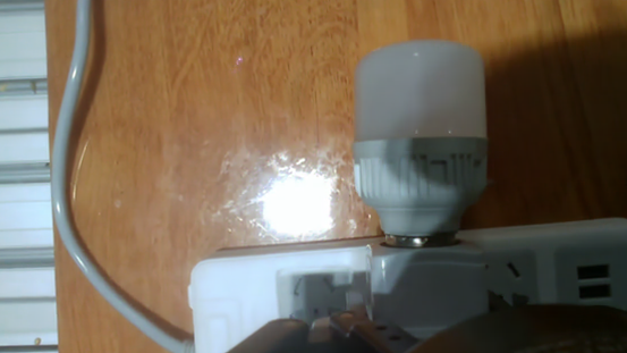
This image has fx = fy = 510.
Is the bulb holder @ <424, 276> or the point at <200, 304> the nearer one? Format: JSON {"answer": "bulb holder @ <424, 276>"}
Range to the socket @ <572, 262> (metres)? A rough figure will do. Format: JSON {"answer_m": 0.23}
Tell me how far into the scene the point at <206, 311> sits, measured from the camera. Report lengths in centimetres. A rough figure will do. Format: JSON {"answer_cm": 24}
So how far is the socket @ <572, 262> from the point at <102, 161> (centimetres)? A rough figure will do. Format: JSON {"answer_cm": 24}
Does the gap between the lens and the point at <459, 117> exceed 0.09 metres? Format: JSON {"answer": true}
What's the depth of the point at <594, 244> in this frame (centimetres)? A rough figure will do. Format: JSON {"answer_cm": 23}
